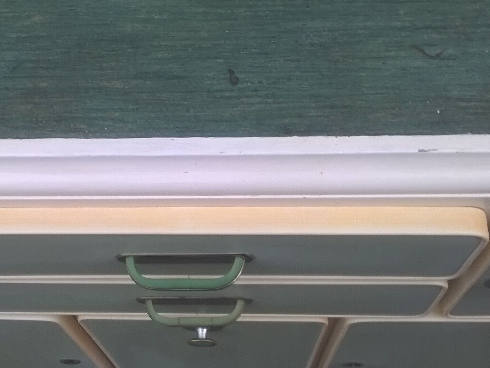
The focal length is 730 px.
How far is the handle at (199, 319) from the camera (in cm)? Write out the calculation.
Edge pixels: (138, 299), (249, 300)
Physical size: about 10.4 cm
Size in the image = sqrt((249 - 138)^2 + (300 - 299)^2) = 111 px
Depth = focal length * physical size / size in the image = 730 * 10.4 / 111 = 68.4 cm
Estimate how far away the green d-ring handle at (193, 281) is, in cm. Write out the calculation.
Edge pixels: (123, 258), (250, 258)
Physical size: about 10.1 cm
Size in the image = 250 - 123 = 127 px
Depth = focal length * physical size / size in the image = 730 * 10.1 / 127 = 58.1 cm
